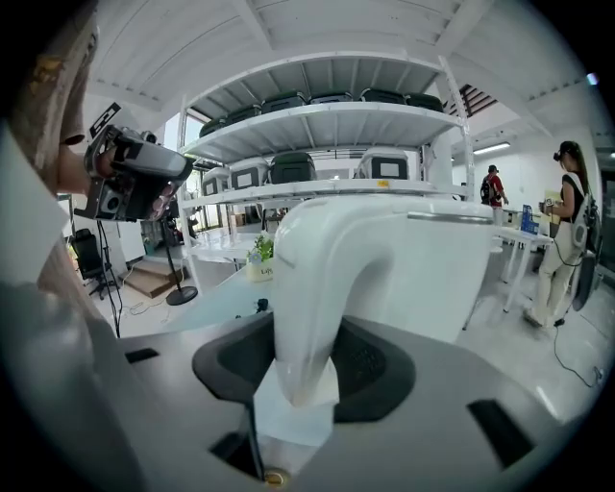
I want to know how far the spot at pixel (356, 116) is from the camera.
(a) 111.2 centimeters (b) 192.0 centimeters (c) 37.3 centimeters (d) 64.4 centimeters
(d) 64.4 centimeters
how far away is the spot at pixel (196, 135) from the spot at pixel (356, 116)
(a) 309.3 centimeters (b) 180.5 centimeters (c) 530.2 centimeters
(c) 530.2 centimeters
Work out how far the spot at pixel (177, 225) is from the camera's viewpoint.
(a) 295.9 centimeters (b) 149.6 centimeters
(a) 295.9 centimeters
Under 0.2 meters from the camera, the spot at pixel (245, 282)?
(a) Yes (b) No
(b) No
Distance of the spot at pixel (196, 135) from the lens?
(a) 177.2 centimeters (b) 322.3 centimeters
(b) 322.3 centimeters
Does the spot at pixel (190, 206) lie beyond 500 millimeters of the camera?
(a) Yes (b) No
(a) Yes
